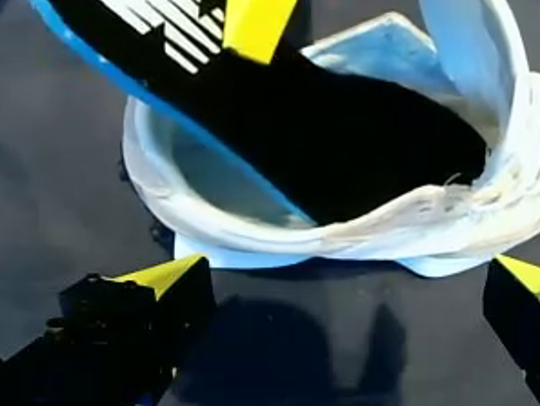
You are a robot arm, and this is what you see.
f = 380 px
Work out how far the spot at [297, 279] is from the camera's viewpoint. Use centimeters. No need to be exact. 23
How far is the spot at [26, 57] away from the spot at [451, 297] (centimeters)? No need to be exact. 38
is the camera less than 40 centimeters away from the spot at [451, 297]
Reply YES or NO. YES.
